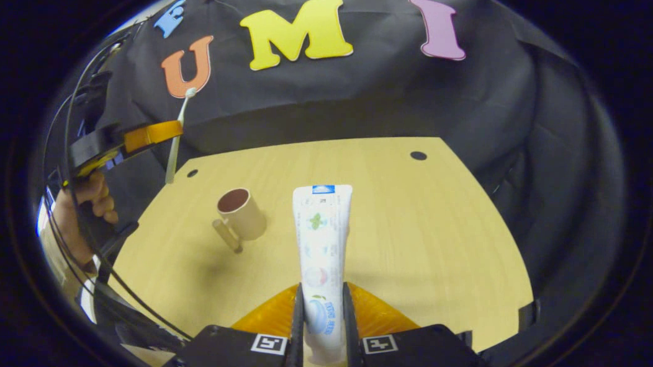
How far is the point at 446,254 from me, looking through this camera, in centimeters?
Its depth is about 30.2 centimeters.

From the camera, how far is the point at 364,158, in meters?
Close to 0.587 meters.

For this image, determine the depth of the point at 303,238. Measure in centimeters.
I'd say 11.8 centimeters.

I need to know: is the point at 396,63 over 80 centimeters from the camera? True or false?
False.

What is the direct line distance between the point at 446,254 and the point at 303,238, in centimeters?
About 32.1 centimeters.

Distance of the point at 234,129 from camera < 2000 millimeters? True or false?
True.

